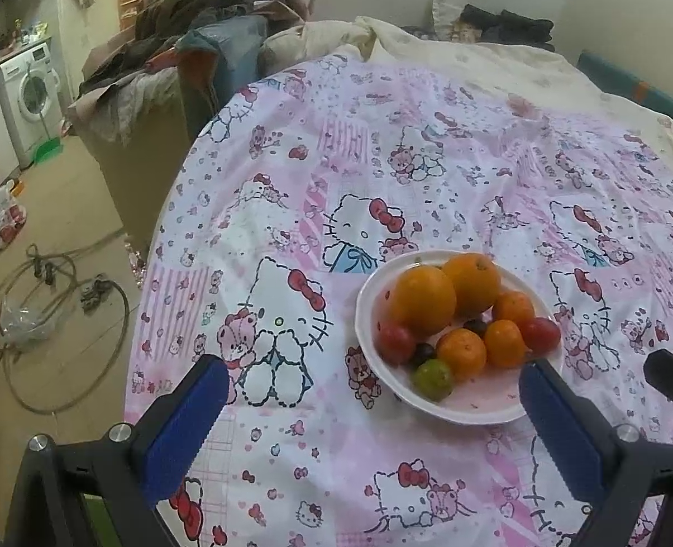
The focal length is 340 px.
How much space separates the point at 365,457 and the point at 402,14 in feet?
5.482

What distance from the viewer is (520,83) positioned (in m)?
0.914

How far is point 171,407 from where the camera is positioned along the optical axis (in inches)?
3.13

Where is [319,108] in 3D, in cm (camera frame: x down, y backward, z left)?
(-28.1, -54.1, 3.4)

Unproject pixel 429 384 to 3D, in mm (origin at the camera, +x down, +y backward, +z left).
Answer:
(85, -244, -69)

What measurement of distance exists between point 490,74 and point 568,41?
0.769 meters

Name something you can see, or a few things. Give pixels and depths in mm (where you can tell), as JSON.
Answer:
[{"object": "cream duvet", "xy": [483, 65], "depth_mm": 1001}, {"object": "washing machine", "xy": [33, 98]}, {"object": "white plate", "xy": [483, 408], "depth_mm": 240}, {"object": "green tomato", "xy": [434, 379], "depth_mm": 244}, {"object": "cloth", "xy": [427, 171], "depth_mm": 469}]

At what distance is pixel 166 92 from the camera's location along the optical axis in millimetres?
575

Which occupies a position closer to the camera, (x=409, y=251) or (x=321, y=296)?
(x=321, y=296)

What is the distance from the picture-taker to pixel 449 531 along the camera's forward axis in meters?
0.179

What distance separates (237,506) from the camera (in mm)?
180

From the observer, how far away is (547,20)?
107.5cm

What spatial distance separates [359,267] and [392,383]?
0.135 meters

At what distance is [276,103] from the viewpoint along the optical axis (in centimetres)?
47.5

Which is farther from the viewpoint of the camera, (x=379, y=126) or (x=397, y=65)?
(x=397, y=65)

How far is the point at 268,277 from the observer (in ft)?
0.994

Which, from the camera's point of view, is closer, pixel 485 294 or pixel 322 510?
pixel 322 510

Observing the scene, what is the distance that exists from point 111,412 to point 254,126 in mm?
763
